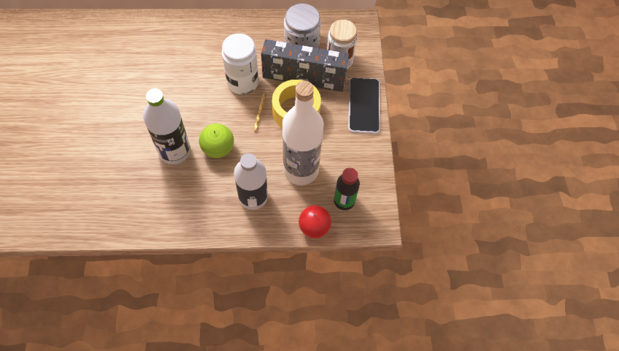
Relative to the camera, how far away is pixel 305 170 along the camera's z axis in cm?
116.0

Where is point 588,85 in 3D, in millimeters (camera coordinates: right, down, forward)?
(1026, -331, 2144)

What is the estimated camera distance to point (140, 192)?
3.951ft

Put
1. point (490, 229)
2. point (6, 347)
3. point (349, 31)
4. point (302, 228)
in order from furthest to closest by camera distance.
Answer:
1. point (490, 229)
2. point (6, 347)
3. point (349, 31)
4. point (302, 228)

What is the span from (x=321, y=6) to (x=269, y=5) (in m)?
0.14

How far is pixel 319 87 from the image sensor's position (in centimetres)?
132.8

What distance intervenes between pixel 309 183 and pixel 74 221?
1.578ft

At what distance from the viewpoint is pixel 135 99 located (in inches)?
51.23

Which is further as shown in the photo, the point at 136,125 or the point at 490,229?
the point at 490,229

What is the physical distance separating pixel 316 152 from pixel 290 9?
1.252 ft

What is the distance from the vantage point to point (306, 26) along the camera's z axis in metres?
1.29

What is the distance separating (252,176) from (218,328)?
0.80m

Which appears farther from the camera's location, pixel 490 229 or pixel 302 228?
pixel 490 229

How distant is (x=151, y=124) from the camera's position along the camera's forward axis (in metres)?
1.10

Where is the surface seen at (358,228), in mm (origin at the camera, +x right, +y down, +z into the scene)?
(99, 108, 1186)

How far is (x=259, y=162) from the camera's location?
1.10m

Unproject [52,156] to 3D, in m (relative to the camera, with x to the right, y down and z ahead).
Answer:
(-0.542, -0.039, 1.233)

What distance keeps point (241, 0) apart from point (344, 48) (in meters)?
0.39

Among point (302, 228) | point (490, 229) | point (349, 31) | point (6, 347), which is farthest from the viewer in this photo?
point (490, 229)

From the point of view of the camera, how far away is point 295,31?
50.85 inches

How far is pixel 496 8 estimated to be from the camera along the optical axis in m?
2.29

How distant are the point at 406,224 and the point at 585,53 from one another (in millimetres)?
1009
